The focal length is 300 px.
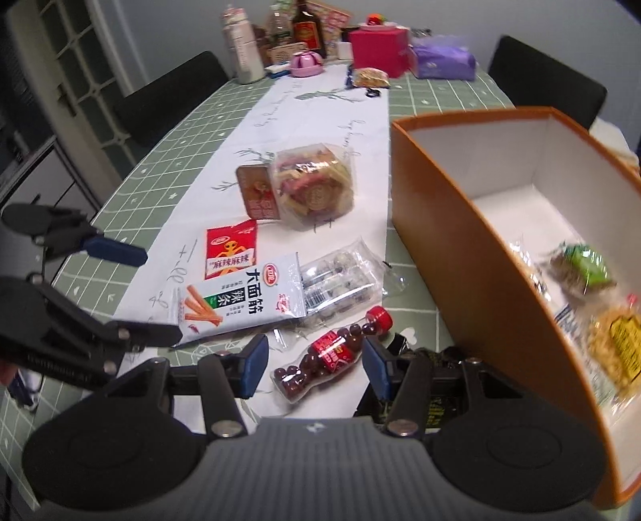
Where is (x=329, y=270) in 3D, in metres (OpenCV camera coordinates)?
(0.012, 0.000, 0.265)

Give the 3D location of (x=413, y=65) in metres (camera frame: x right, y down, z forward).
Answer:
(0.237, -0.503, 0.584)

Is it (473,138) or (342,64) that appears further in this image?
(342,64)

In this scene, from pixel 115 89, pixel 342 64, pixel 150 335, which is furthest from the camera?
pixel 115 89

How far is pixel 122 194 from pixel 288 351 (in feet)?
1.557

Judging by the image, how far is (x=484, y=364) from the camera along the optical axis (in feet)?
0.274

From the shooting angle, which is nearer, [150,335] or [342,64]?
[150,335]

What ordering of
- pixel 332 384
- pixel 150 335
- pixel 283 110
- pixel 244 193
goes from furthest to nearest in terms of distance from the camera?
pixel 283 110 → pixel 244 193 → pixel 332 384 → pixel 150 335

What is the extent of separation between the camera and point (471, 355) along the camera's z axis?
0.188 m

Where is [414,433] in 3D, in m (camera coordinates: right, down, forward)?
(0.020, 0.034, 0.053)

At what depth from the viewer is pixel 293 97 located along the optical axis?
59.0cm

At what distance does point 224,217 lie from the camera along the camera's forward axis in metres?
0.365

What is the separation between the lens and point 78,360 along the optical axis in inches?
4.06

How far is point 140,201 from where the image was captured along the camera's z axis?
44.5 centimetres

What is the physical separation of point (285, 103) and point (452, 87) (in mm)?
379

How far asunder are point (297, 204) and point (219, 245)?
0.097 metres

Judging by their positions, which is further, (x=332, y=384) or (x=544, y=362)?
(x=332, y=384)

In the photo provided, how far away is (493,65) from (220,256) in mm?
864

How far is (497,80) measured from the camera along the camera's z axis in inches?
23.07

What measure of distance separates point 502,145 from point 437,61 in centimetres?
45.8

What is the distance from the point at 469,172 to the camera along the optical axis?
277 millimetres

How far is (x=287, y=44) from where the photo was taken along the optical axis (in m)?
0.758

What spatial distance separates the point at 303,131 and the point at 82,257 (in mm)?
434
